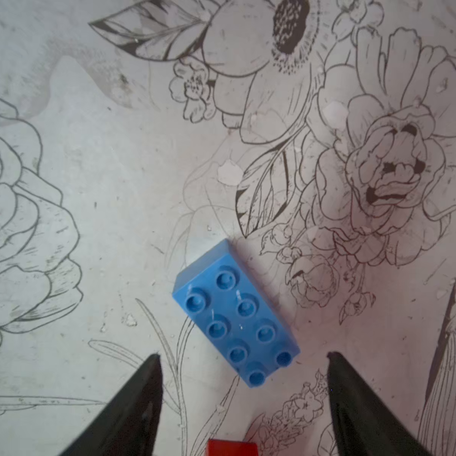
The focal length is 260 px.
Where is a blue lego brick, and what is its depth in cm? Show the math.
Pixel: (217, 293)
Edge pixels: (207, 337), (265, 296)
Span in the image = √((265 − 207)² + (337 − 296)²) = 71 px
True span ≈ 3.2 cm
Depth = focal length × true span / span in the image = 260 × 3.2 / 71 = 11.7 cm
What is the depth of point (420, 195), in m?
0.138
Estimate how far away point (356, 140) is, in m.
0.127
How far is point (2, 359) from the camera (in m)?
0.130
